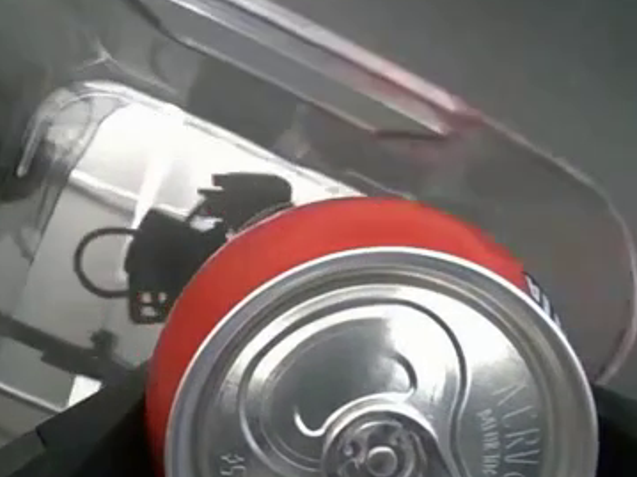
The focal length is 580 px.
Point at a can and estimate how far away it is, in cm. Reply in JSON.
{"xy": [373, 412], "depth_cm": 7.7}
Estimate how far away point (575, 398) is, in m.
0.079
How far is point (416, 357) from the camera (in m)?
0.080
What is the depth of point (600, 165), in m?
0.224
